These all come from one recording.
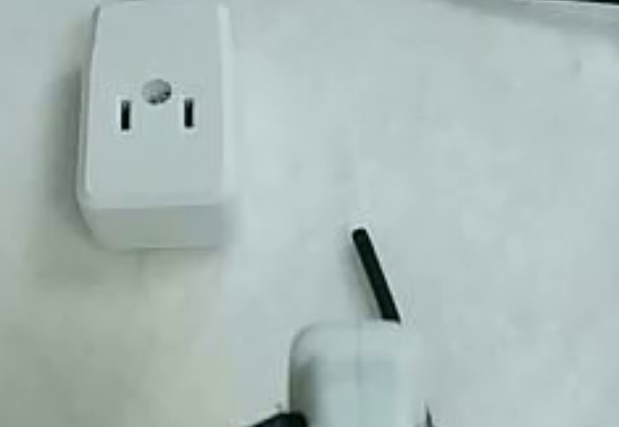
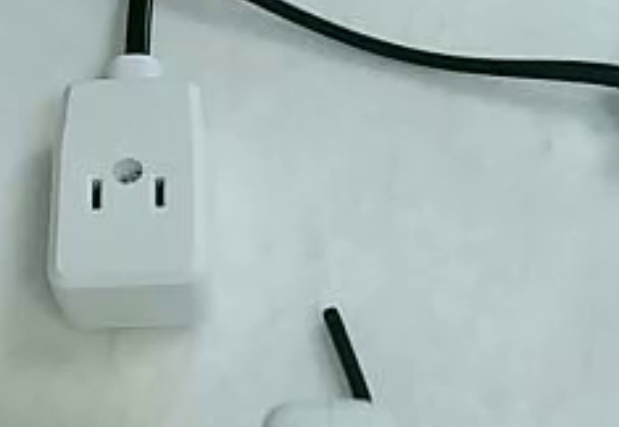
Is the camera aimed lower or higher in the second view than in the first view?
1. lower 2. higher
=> 2
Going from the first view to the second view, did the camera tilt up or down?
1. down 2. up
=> 2
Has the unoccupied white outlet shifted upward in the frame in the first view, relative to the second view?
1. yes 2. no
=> 1
